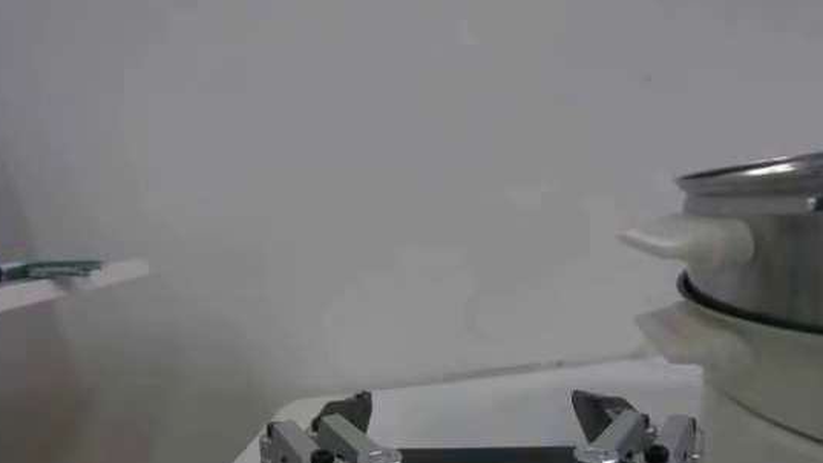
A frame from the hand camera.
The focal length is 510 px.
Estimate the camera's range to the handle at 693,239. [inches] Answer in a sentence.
Looking through the camera, the handle at 693,239 is about 10.5 inches away.
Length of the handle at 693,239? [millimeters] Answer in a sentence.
The longest side of the handle at 693,239 is approximately 79 millimeters.
